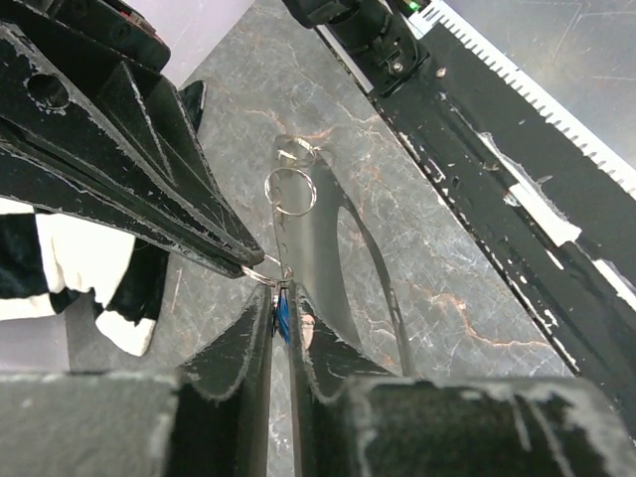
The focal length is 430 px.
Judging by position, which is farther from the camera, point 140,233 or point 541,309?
point 541,309

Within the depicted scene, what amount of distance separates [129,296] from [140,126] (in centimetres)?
54.5

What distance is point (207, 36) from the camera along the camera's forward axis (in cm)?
76.6

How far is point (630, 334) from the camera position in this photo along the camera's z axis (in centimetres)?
34.0

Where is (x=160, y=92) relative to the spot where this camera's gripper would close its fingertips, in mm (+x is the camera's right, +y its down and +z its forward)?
(-46, -74, 8)

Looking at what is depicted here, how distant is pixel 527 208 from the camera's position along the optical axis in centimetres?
40.4

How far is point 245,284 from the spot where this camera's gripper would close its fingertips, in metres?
0.432

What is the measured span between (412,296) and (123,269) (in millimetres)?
407

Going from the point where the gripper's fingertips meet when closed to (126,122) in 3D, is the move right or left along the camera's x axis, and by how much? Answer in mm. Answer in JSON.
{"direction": "left", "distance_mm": 50}

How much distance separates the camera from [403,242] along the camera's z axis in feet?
1.516

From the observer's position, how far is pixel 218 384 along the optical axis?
70mm

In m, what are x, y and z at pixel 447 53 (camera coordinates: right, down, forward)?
(0.143, -0.206, 0.489)

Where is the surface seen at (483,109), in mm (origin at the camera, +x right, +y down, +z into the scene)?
(167, -131, 449)

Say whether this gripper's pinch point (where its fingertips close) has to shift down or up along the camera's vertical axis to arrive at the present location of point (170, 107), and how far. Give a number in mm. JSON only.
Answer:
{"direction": "up", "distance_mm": 68}

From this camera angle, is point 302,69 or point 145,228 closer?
point 145,228

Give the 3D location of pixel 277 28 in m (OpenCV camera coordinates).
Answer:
(-0.065, -0.331, 0.673)

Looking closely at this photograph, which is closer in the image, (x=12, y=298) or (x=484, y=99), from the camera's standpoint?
(x=484, y=99)

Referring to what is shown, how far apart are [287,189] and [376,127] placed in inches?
5.43

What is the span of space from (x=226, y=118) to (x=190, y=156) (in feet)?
1.850

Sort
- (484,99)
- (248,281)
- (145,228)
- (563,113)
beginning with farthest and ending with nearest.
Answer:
1. (248,281)
2. (484,99)
3. (563,113)
4. (145,228)

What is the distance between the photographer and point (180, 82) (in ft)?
2.705

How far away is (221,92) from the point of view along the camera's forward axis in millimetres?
714

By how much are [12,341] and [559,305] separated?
85.0 cm

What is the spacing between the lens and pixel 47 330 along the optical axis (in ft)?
2.615

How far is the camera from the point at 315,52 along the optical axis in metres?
0.611

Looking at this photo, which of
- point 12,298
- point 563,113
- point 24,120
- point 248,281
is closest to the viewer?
point 24,120
